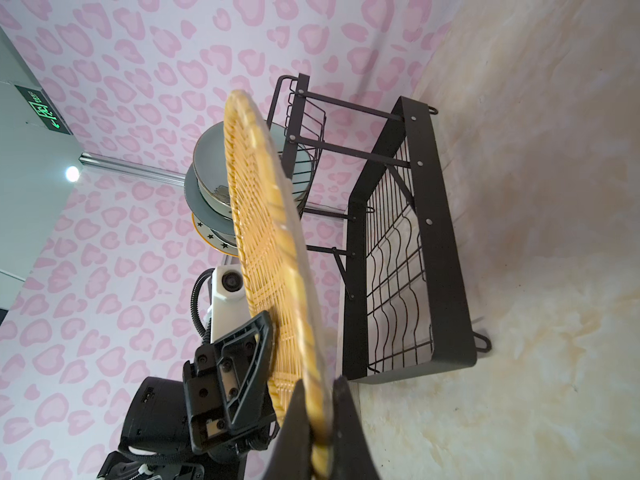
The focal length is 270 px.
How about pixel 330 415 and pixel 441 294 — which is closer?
pixel 330 415

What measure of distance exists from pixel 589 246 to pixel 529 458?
171 mm

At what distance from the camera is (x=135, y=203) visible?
0.945 m

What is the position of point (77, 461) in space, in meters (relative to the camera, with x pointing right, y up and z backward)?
(-0.608, -0.519, -0.665)

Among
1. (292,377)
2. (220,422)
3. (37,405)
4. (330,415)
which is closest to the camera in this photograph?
(330,415)

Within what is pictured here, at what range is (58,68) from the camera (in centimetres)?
69.4

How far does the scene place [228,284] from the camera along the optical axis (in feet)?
0.889

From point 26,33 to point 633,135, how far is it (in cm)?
107.7

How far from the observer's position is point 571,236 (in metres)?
0.223

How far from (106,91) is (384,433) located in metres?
1.019

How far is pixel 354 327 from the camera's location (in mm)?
544

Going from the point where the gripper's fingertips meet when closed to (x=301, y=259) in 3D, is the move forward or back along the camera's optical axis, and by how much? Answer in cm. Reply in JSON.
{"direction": "back", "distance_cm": 2.4}

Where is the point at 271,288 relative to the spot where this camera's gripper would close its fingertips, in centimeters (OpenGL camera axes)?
(-2.9, 2.2, -7.6)

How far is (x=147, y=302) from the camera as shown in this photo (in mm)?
836

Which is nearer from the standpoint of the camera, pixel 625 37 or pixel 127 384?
pixel 625 37

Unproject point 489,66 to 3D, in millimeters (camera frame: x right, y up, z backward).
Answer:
(225, 216, -358)

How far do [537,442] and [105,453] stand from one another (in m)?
0.936

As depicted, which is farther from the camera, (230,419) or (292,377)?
(230,419)

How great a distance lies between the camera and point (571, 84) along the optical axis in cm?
24.6

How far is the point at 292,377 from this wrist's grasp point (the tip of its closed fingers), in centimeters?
6.9

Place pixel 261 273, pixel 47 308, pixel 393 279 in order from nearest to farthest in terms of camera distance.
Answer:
pixel 261 273 < pixel 393 279 < pixel 47 308

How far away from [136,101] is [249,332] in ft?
2.747

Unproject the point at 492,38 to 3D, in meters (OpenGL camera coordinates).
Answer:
(0.231, 0.252, -0.361)

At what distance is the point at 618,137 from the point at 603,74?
0.189 ft

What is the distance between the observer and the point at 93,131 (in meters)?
0.860

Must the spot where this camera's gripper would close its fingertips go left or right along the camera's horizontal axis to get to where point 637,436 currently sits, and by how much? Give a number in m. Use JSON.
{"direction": "right", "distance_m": 0.198}

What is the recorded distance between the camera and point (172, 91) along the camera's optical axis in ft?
2.349
